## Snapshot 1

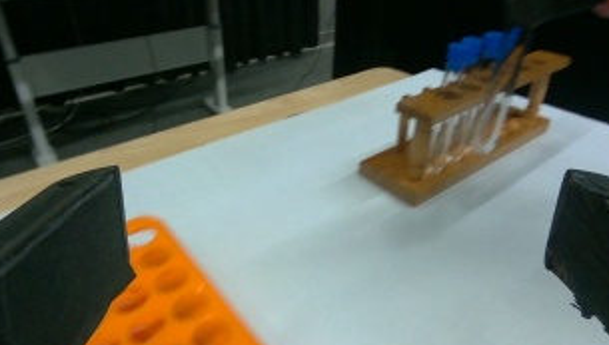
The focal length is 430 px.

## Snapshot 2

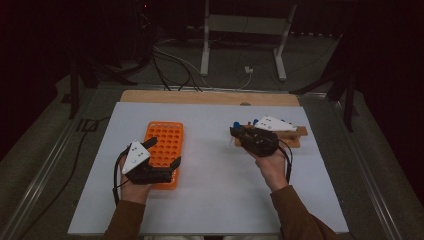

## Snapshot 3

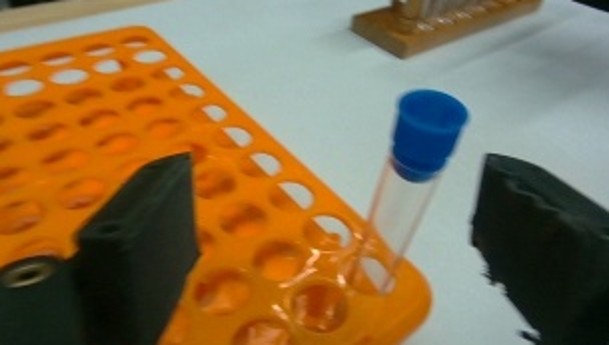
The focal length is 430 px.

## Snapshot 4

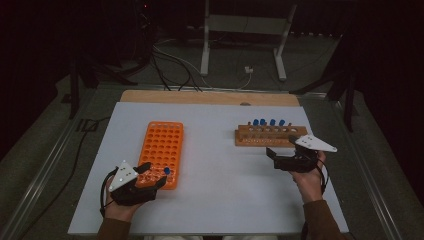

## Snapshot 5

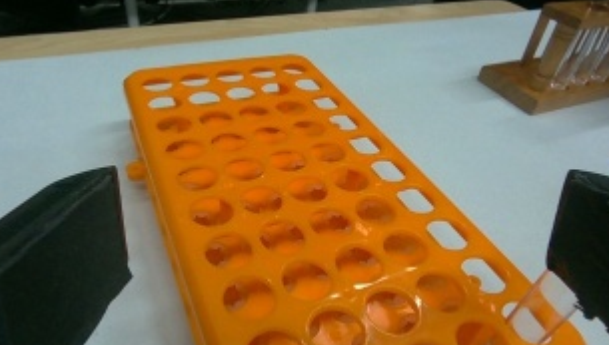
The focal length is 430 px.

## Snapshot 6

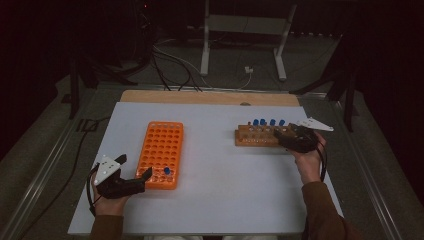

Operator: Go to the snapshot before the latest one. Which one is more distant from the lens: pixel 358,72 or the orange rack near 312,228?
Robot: pixel 358,72
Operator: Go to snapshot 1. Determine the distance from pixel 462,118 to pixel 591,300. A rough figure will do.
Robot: 33 centimeters
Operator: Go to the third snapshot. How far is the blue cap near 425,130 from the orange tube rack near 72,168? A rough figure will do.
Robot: 15 centimeters
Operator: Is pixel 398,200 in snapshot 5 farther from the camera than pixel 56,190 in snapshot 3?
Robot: yes
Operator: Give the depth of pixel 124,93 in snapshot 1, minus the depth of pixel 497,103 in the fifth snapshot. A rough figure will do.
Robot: 178 centimeters
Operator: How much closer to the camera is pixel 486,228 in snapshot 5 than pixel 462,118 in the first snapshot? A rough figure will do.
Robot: 13 centimeters
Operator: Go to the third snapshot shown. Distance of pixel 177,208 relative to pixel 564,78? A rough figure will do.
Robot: 40 centimeters
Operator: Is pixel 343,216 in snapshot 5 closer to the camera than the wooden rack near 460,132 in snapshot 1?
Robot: yes
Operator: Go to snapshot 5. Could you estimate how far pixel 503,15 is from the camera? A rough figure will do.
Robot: 59 centimeters
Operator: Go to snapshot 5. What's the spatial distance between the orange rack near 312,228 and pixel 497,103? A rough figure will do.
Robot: 28 centimeters
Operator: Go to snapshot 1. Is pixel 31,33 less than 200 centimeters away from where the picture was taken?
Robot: yes
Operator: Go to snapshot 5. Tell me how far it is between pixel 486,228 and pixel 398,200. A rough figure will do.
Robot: 8 centimeters
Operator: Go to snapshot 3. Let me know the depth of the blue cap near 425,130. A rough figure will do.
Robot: 10 centimeters
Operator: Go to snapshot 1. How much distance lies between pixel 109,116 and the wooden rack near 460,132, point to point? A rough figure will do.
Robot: 187 centimeters
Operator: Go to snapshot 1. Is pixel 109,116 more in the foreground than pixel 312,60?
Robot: yes
